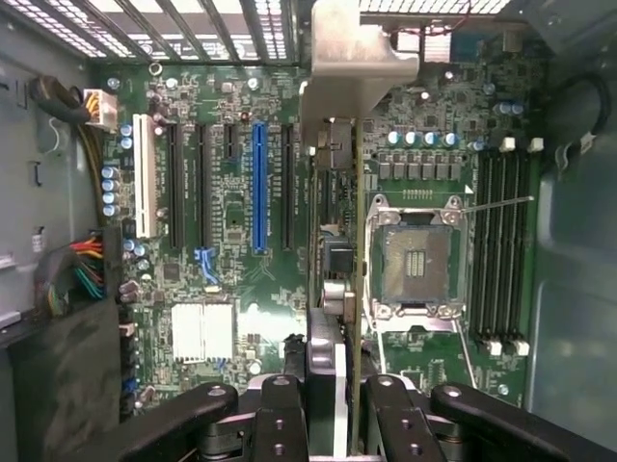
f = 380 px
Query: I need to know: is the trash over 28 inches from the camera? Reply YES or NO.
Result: No trash in view, so I can't say.
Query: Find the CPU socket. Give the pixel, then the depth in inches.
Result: [415, 254], 11 inches
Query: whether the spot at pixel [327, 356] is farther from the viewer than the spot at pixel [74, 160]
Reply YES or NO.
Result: NO.
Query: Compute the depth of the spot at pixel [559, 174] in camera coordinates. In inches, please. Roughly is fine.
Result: Estimated at 10 inches.
